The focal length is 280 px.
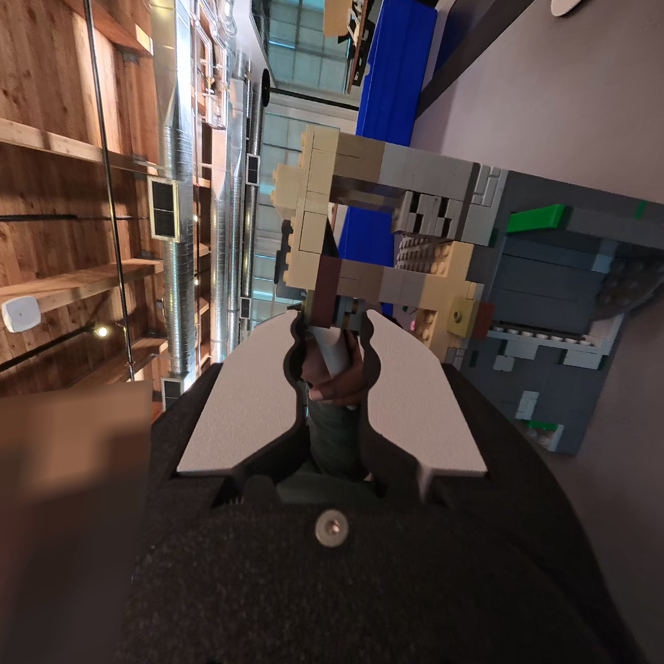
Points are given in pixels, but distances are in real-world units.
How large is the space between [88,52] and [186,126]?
39.28 inches

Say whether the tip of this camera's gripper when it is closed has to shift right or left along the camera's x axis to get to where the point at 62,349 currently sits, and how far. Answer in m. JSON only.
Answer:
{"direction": "left", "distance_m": 2.958}

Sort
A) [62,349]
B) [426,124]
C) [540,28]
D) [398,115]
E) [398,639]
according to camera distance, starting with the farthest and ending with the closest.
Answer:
[62,349] → [398,115] → [426,124] → [540,28] → [398,639]

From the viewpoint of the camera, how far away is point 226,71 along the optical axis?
4731mm

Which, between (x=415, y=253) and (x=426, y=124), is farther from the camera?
(x=426, y=124)

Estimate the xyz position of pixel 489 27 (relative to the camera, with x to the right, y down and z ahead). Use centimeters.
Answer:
(18.0, -34.8, 31.9)

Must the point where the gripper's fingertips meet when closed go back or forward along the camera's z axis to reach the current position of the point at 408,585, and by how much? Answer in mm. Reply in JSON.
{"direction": "back", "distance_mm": 101}

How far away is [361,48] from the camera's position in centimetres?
276.4

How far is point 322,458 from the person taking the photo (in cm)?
39.1

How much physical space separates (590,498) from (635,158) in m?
0.177

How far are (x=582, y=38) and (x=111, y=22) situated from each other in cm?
448.3

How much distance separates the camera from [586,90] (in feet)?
0.591

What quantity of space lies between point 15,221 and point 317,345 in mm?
3534

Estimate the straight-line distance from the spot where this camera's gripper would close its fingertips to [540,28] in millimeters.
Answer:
313

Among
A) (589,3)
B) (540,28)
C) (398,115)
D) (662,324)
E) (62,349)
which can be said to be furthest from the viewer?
(62,349)

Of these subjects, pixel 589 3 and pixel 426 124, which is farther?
pixel 426 124

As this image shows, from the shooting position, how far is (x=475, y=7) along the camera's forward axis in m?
0.360

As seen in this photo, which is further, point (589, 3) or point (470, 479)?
point (589, 3)

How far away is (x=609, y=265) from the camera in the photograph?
0.452 feet

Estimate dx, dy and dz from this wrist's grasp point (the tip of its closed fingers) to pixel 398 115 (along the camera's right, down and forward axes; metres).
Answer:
(0.132, -0.422, 0.410)

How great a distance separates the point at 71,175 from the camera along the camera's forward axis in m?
2.870

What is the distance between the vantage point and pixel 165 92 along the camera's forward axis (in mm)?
3056

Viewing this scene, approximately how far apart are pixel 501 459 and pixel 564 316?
120mm

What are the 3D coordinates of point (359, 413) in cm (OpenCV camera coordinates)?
(3.3, 9.8, 33.4)

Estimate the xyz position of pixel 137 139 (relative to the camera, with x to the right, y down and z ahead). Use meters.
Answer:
(-2.558, -2.526, 3.657)

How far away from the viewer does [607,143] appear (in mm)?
161

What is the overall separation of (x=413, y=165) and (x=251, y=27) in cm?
673.4
